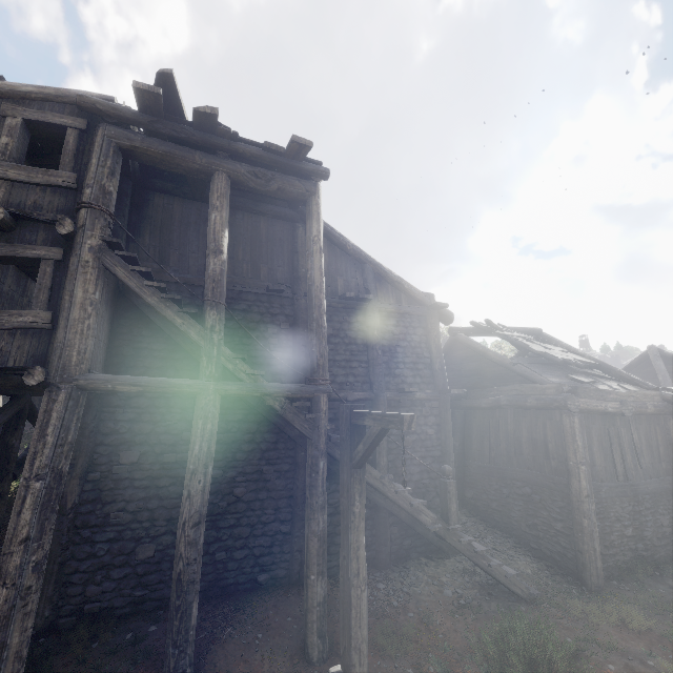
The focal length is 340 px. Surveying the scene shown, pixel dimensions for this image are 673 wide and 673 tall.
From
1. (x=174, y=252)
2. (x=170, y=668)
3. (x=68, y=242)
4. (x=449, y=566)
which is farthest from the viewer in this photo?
(x=449, y=566)

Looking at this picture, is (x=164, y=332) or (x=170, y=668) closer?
(x=170, y=668)

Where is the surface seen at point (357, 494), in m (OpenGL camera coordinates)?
(0.30, -2.28, -4.84)

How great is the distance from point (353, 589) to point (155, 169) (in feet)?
33.4

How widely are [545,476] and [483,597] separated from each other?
13.8 ft

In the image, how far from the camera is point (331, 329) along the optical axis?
10312 millimetres

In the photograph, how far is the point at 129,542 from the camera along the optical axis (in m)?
7.35

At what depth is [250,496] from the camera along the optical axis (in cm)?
852

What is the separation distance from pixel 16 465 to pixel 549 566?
50.3ft

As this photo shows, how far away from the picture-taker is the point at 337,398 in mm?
9797

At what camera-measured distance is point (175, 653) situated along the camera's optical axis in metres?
5.49

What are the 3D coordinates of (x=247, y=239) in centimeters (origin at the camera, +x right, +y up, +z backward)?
(-260, 284, -984)

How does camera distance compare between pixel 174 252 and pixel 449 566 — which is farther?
pixel 449 566

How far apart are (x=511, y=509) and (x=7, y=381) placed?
1424cm

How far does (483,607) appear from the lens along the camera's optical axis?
7910mm

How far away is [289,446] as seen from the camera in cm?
908

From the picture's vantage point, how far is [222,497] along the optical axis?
8.24m

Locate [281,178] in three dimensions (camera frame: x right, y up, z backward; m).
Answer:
(-1.33, 3.80, -8.09)

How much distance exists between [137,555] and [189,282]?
6.43 meters

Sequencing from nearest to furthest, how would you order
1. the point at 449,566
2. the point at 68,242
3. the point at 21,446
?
the point at 68,242 < the point at 449,566 < the point at 21,446

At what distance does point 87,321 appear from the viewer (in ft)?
19.8

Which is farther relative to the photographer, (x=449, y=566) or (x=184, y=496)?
(x=449, y=566)

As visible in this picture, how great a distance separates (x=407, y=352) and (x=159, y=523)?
321 inches
